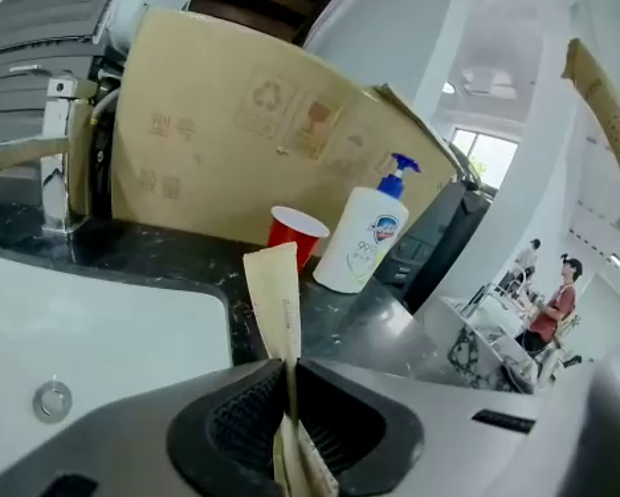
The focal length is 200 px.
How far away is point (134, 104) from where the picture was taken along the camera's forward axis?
0.150m

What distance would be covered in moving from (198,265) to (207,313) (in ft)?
0.237

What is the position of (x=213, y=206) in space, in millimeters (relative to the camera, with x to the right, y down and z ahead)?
(-128, -60, 250)

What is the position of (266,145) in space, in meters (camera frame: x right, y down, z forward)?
(-0.049, -0.125, 0.225)

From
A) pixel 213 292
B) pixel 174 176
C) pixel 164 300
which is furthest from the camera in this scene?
pixel 174 176

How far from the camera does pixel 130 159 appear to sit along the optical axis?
0.600 ft

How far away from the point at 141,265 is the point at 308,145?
0.798ft

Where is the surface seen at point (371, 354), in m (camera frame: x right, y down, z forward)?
(0.073, 0.120, 0.209)

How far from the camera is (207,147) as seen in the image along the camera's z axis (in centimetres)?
20.7

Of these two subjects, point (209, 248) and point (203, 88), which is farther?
point (209, 248)

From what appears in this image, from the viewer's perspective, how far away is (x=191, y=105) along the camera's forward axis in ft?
0.573

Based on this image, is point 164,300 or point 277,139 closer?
point 164,300

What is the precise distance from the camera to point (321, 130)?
0.756 ft

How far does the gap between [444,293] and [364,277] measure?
1.154 m

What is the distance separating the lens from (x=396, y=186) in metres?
0.243

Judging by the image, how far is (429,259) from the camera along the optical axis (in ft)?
3.700

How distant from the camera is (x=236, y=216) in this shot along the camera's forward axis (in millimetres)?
268

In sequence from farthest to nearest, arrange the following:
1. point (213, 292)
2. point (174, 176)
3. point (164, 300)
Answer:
point (174, 176), point (213, 292), point (164, 300)

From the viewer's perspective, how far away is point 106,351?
9.3 cm

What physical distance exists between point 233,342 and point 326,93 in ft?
0.930

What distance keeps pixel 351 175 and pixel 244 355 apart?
0.853 ft

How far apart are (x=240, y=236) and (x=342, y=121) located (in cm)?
20.9

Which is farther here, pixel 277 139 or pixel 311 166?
pixel 311 166
